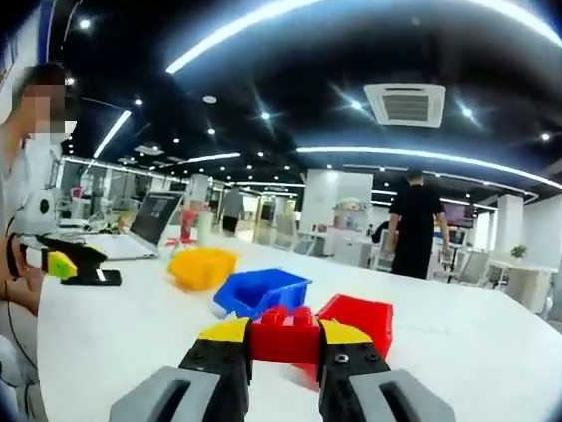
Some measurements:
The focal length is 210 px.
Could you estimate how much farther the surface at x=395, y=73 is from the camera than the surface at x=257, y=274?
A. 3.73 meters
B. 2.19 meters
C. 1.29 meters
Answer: C.
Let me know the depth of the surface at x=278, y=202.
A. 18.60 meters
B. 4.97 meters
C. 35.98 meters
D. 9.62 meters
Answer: B.
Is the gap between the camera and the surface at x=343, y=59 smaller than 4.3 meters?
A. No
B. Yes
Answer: B.
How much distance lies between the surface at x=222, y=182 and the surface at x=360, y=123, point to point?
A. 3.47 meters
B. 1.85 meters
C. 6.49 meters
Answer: A.
